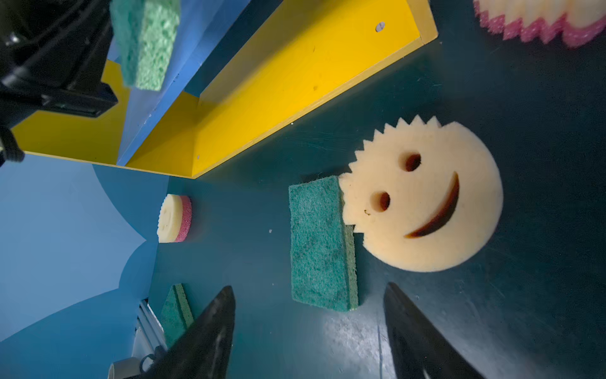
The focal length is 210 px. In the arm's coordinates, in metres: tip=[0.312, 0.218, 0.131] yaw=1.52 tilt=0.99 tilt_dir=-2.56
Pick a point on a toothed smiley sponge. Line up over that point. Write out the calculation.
Toothed smiley sponge: pixel (421, 188)
Where the gripper would land: (397, 265)
Offset right in the picture ≈ 0.036 m
Offset up in the picture ≈ 0.052 m
Picture right, in the arm's axes = (cos(yaw), sin(yaw)) = (cos(1.52), sin(1.52)) = (0.051, 0.999)
Picture up, in the arm's axes = (-sin(yaw), cos(yaw)) = (-0.999, 0.051)
Move = offset right × picture right + offset up × picture up = 0.036 × (0.051, 0.999) + 0.052 × (-0.999, 0.051) = (-0.050, 0.039) m
New position = tip + move = (0.312, 0.218) + (-0.050, 0.039) = (0.262, 0.257) m
Distance to move = √((-0.050)² + 0.039²) = 0.063 m
Lined up before the move (within 0.02 m)? 0.063 ≥ 0.02, so no
